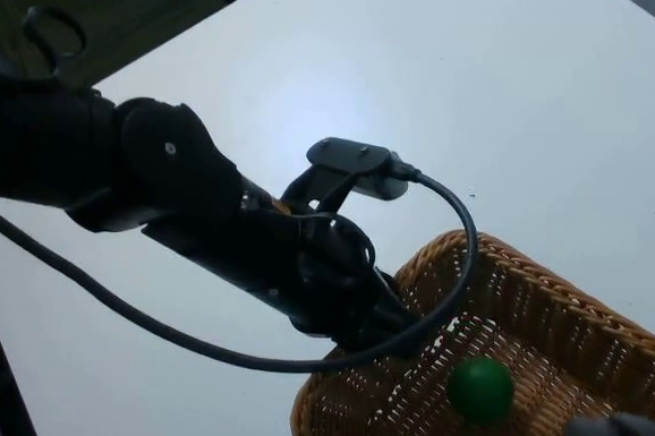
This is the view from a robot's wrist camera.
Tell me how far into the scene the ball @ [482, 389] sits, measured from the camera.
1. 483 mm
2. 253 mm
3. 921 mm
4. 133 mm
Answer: 1
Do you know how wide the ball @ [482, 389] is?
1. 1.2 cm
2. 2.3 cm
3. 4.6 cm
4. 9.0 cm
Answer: 3
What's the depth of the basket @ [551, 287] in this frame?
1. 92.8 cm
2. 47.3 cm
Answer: 2
